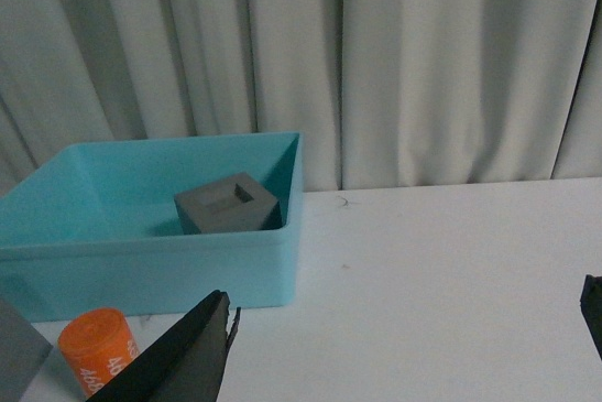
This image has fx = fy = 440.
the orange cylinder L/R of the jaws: Left
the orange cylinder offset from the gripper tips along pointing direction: 144 mm
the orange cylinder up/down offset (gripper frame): 190 mm down
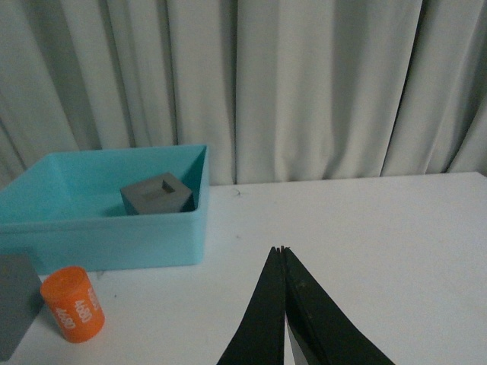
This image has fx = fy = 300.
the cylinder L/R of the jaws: Left
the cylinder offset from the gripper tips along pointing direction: 143 mm
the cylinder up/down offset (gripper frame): 208 mm down
